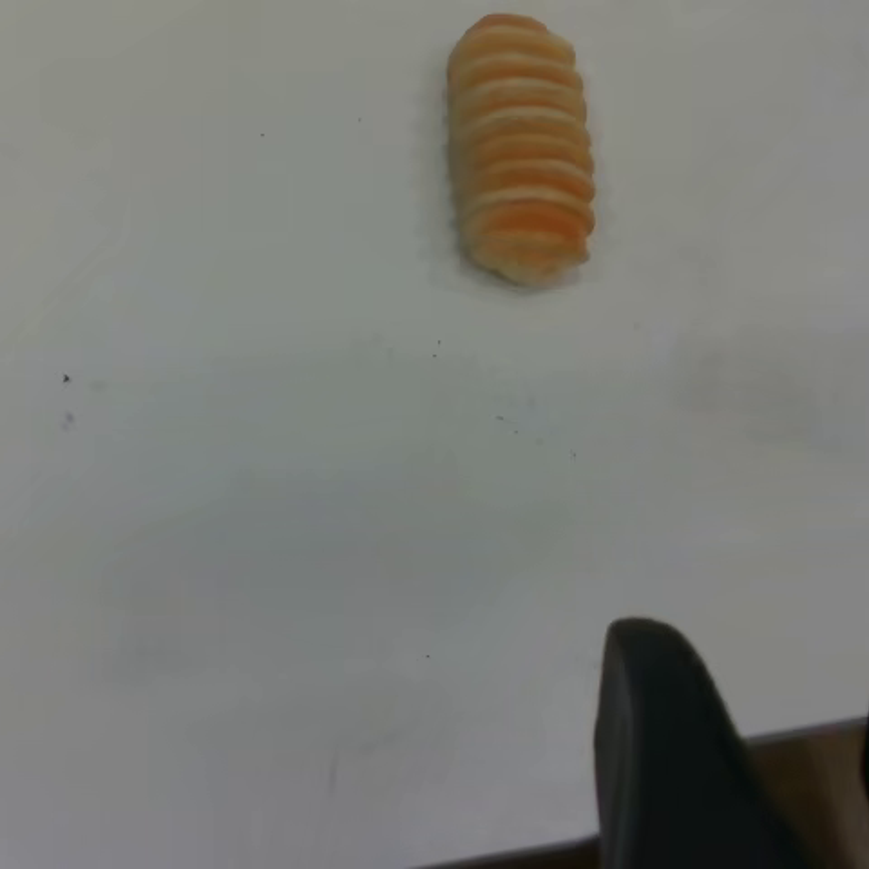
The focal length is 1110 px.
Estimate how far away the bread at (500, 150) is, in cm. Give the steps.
True span ≈ 6.3 cm
Edge pixels: (451, 154), (588, 143)
Span in the image = √((588 − 451)² + (154 − 143)²) = 137 px
Depth = focal length × true span ÷ span in the image = 1110 × 6.3 ÷ 137 = 51.0 cm
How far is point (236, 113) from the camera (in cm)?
56.3
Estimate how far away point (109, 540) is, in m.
0.46
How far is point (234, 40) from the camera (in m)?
0.59
